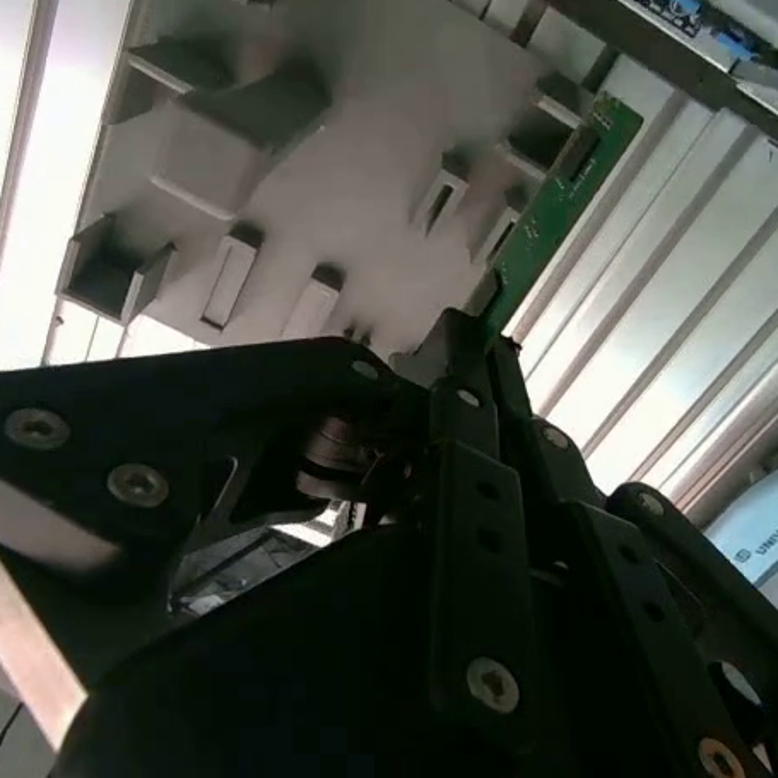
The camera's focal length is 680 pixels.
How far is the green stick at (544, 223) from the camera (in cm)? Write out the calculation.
Actual span ~ 5.6 cm
Edges: (482, 317), (624, 105)
Span in the image = sqrt((624 - 482)**2 + (317 - 105)**2) = 255 px
Distance = focal length * actual span / span in the image = 680 * 5.6 / 255 = 14.9 cm
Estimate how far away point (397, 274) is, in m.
0.362
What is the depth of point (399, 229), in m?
0.349
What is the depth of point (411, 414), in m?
0.119
